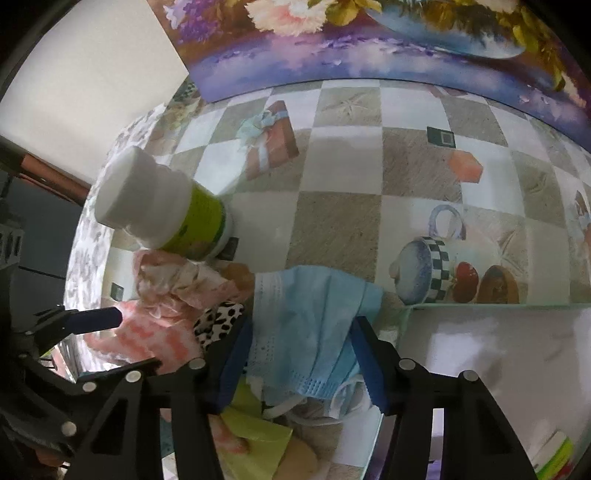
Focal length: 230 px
Question: the checked tablecloth at (332, 222) further from lens than the white-capped jar at (155, 199)
Yes or no?
Answer: yes

Question: Could you estimate how far point (325, 407) is from the camera?
Answer: about 5.0 inches

Question: I want the one farther from the camera, point (213, 372) or point (154, 237).
Answer: point (154, 237)

Question: Camera-to-point (253, 177) range?
Answer: about 7.3 inches

Question: I'd like the distance from the camera to point (397, 361).
Answer: about 2.9 inches

Question: whether point (193, 141) is farther from the viewer than point (269, 233)
Yes or no?
Answer: yes

Question: Between the white-capped jar at (155, 199) and point (253, 177), how far is it?
Answer: about 3.8 inches

